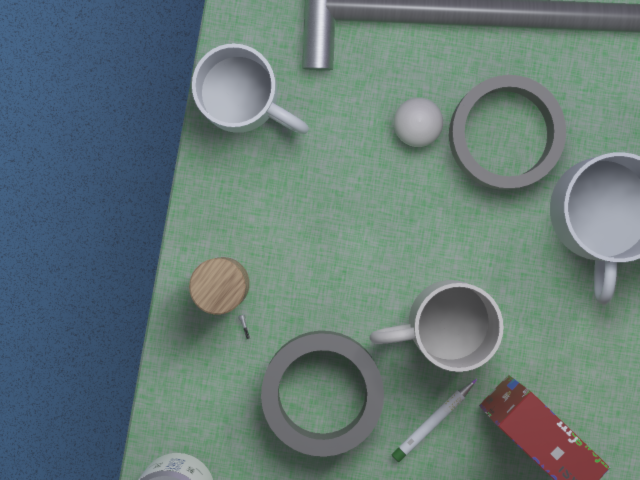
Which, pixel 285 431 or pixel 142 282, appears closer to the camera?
pixel 285 431

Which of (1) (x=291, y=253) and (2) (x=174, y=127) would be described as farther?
(2) (x=174, y=127)

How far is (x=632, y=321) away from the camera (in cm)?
153.2

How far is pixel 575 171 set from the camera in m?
1.456

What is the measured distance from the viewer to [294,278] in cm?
153.3

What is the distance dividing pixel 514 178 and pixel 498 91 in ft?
0.296

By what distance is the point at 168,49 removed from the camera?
2.253 metres

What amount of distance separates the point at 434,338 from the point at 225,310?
19.9 centimetres

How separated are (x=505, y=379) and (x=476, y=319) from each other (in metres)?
0.058

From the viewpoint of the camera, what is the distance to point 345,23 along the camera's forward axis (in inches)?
60.31

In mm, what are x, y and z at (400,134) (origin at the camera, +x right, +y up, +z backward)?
(69, 90, -1502)

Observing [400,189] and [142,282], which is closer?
[400,189]

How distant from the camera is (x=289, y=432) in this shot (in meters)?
1.485

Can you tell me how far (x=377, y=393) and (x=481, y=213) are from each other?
185 millimetres

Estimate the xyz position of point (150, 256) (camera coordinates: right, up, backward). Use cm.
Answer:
(-21.8, -2.1, -225.3)

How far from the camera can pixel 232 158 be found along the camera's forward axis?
5.027 ft

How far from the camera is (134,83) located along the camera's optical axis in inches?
88.70
